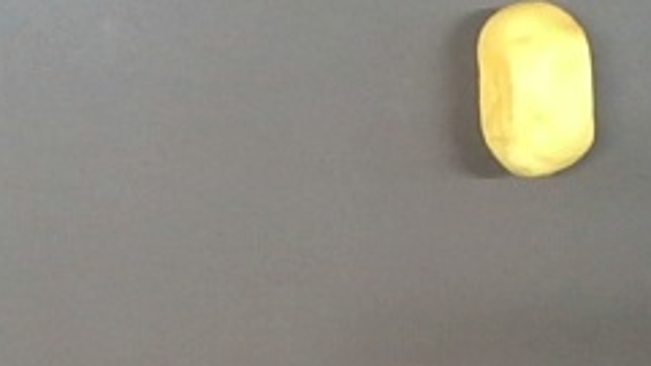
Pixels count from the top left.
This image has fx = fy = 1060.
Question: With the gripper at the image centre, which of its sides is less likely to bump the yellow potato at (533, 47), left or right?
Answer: left

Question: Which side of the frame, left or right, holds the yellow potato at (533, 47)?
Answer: right

